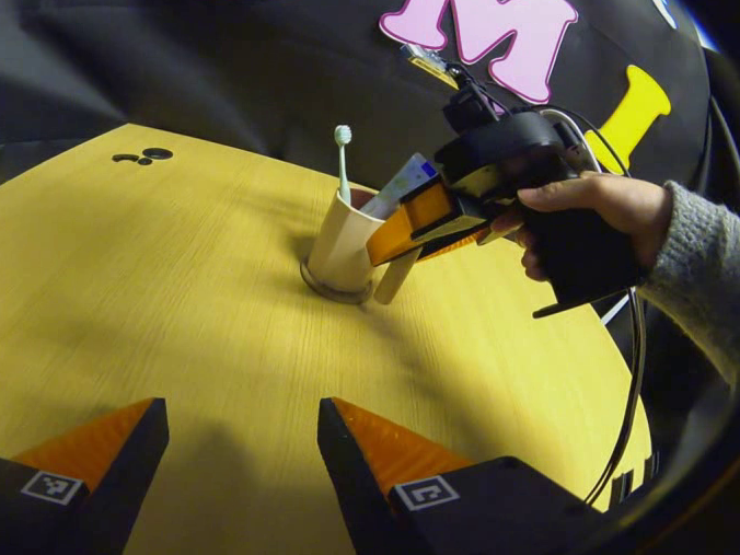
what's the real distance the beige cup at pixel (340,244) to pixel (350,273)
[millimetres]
Roughly 39 mm.

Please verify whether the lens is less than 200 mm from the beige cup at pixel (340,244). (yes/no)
no

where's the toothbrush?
It's standing in the beige cup on the table.

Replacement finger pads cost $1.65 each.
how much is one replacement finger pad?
One replacement finger pad is $1.65.

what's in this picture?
A person holds a black and orange gripper at a beige cup with a toothbrush in it on a wooden table, seen from another gripper's camera.

